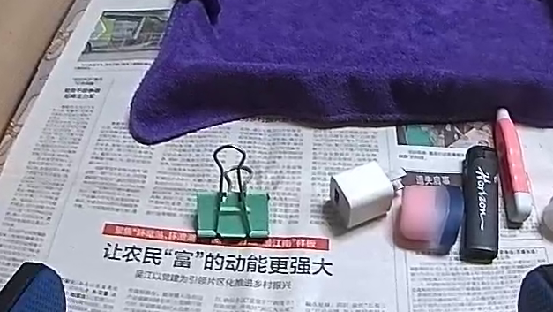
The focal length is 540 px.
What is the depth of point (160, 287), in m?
0.284
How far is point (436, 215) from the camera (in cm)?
29.4
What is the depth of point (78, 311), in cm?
27.1
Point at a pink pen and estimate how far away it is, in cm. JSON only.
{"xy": [511, 154], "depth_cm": 32.9}
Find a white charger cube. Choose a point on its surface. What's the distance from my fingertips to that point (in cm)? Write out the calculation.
Where the fingertips would meet: pixel (291, 255), depth ≈ 13.1 cm
White charger cube: pixel (361, 197), depth ≈ 29.7 cm
Ahead = object depth - fingertip depth = 29.7 - 13.1 = 16.6 cm
Right of the fingertips ≈ 3.8 cm
Down from the fingertips ≈ 1.1 cm
Distance = √(ahead² + right² + down²) = √(16.6² + 3.8² + 1.1²) = 17.1 cm
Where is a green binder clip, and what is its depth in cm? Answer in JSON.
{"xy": [233, 210], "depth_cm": 30.5}
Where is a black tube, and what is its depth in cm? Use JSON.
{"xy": [479, 201], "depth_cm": 30.9}
